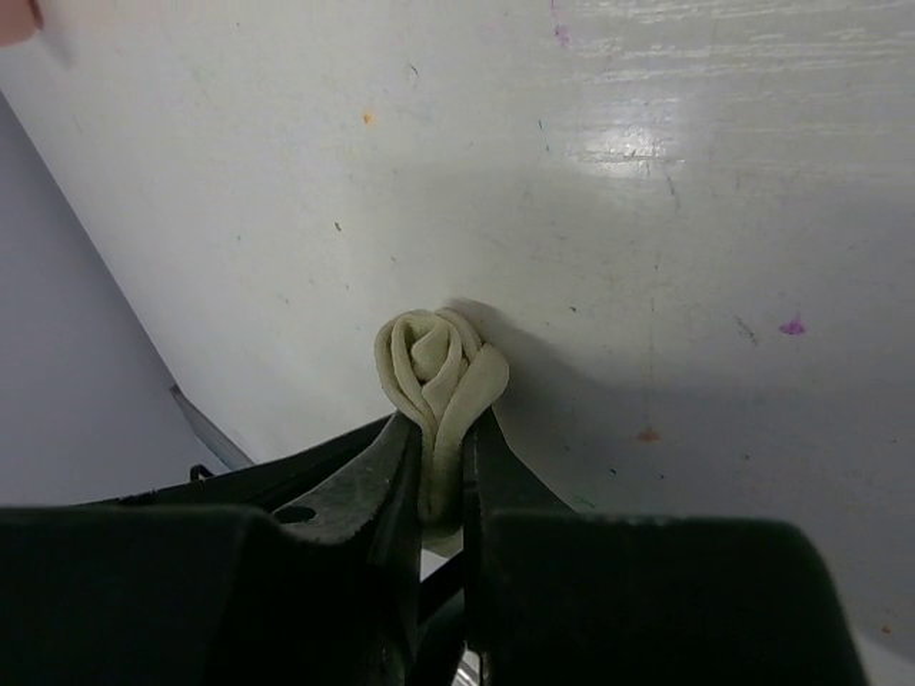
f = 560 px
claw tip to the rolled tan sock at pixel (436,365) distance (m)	0.023
